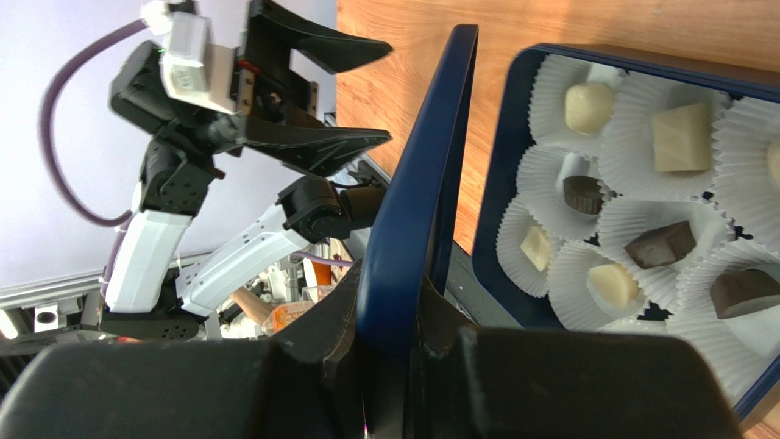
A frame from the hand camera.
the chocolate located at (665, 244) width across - 2.2cm
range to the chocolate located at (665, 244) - 21.4cm
